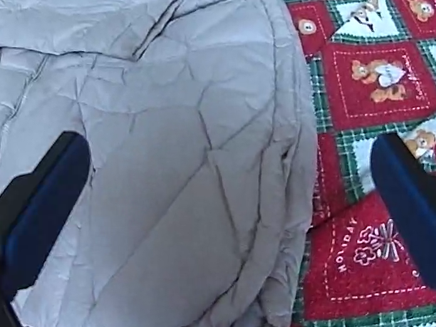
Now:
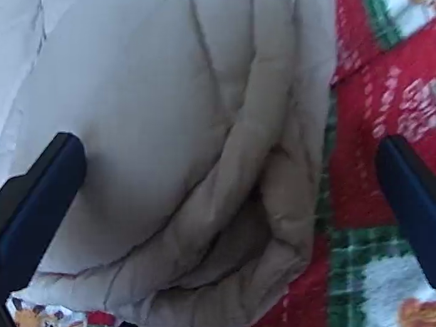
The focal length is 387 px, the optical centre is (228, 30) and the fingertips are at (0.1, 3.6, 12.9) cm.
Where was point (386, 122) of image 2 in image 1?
[345, 254]
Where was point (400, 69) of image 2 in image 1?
[358, 219]
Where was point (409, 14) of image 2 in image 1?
[372, 173]
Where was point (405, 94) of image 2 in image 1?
[360, 235]
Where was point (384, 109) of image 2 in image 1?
[344, 245]
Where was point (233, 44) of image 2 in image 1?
[247, 210]
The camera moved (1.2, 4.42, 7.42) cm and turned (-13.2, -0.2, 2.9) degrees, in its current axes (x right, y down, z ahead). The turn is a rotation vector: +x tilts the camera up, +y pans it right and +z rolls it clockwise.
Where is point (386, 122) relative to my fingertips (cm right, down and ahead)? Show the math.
Match in image 1: (345, 254)
Lens distortion: too large to triangulate
Depth ≈ 14.5 cm
Right of the camera ≈ 6.5 cm
Down from the camera ≈ 3.8 cm
From the fingertips = (right, down, depth) - fingertips = (6.5, 3.8, 14.5) - (0.1, 3.6, 12.9) = (6.4, 0.2, 1.6) cm
If I closed now, would that point be between the fingertips? no
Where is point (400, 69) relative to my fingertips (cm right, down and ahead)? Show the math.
Match in image 1: (358, 219)
Lens distortion: too large to triangulate
Depth ≈ 15.7 cm
Right of the camera ≈ 7.6 cm
Down from the camera ≈ 1.7 cm
From the fingertips = (right, down, depth) - fingertips = (7.6, 1.7, 15.7) - (0.1, 3.6, 12.9) = (7.5, -1.9, 2.8) cm
If I closed now, would that point be between the fingertips? no
